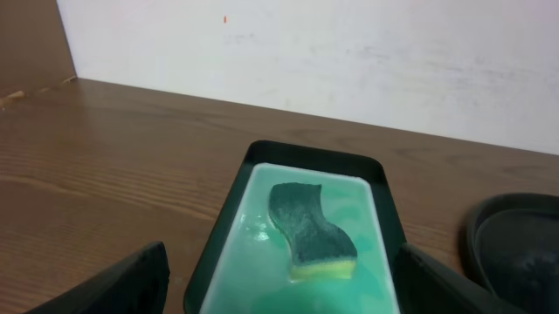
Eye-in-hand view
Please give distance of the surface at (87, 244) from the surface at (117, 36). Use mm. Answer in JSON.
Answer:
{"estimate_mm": 481}
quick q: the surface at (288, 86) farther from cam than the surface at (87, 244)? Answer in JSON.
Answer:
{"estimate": true}
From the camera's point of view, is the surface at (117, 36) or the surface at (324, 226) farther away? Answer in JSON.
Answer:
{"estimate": "surface at (117, 36)"}
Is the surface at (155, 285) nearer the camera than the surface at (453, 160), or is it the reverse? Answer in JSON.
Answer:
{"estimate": "surface at (155, 285)"}
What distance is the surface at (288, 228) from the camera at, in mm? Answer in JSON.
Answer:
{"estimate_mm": 299}
